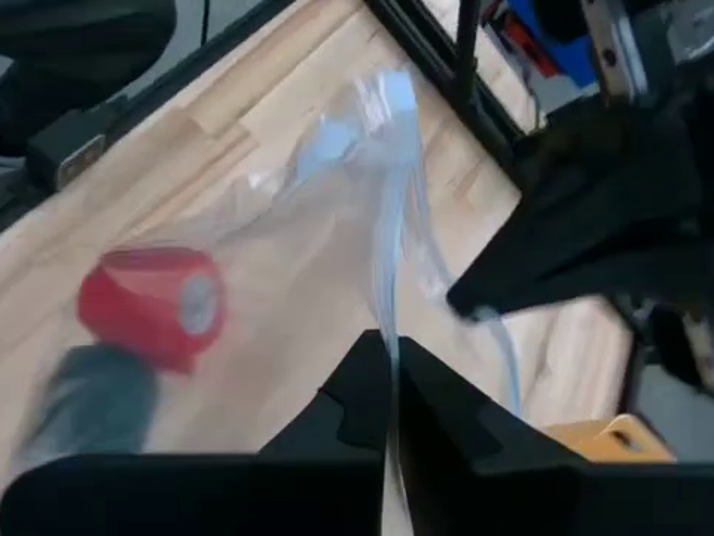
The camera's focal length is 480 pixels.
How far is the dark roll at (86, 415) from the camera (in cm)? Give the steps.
Actual size ≈ 7.7 cm
Edge pixels: (42, 397), (144, 438)
Size in the image = √((144 - 42)² + (438 - 397)²) = 110 px
Depth = focal length × actual size / size in the image = 480 × 7.7 / 110 = 33.6 cm
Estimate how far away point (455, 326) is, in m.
0.572
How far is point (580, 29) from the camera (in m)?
0.170
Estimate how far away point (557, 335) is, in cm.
67.8
